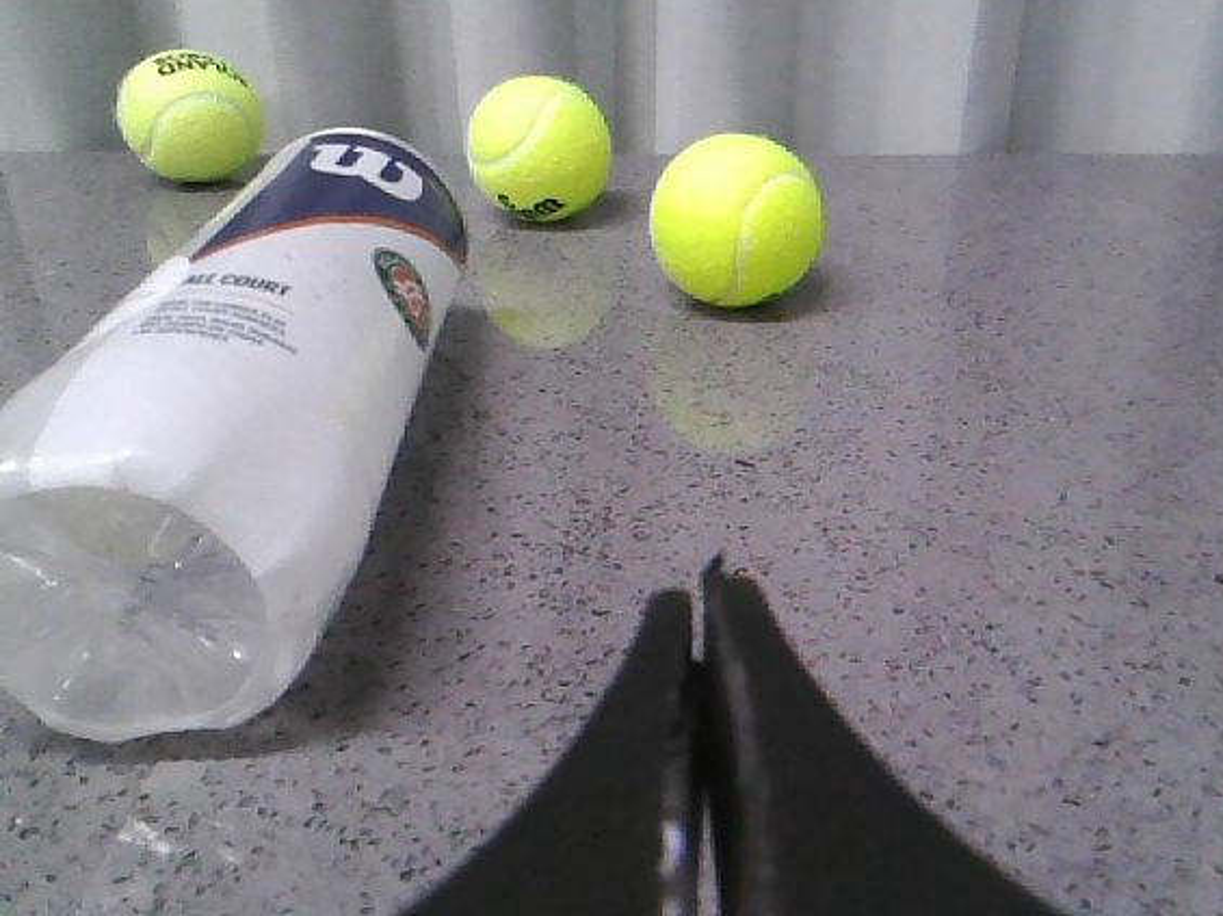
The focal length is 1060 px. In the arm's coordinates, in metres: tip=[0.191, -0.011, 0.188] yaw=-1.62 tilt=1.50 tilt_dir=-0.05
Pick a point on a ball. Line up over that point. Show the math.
Ball: at (535, 131)
Where the gripper would land: below the picture
Offset right in the picture ~ -0.077 m
Offset up in the picture ~ 0.395 m
Picture right, in the arm's axes = (cos(yaw), sin(yaw)) = (cos(-1.62), sin(-1.62)) = (-0.049, -0.999)
Picture up, in the arm's axes = (-sin(yaw), cos(yaw)) = (0.999, -0.049)
Move = offset right * picture right + offset up * picture up = -0.077 * (-0.049, -0.999) + 0.395 * (0.999, -0.049) = (0.398, 0.058) m
Goal = tip + move = (0.191, -0.011) + (0.398, 0.058) = (0.589, 0.047) m
Length of the move = sqrt(0.398**2 + 0.058**2) = 0.402 m
Lined up to begin with (within 0.02 m)? 0.402 >= 0.02, so no
